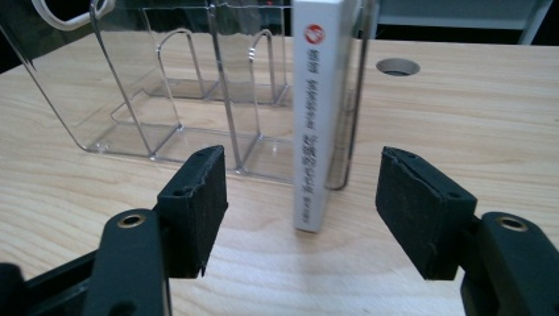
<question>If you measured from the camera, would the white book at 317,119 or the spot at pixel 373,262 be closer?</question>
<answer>white book at 317,119</answer>
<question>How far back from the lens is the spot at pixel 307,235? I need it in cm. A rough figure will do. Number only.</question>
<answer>18</answer>
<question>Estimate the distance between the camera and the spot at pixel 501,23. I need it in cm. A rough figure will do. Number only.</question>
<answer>142</answer>
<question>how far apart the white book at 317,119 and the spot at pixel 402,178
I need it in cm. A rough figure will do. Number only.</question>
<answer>5</answer>
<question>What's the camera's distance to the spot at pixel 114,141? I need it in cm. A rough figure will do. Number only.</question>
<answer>27</answer>
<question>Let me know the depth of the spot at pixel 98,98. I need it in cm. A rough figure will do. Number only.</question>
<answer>27</answer>
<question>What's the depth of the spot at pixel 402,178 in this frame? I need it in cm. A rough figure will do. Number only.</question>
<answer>8</answer>
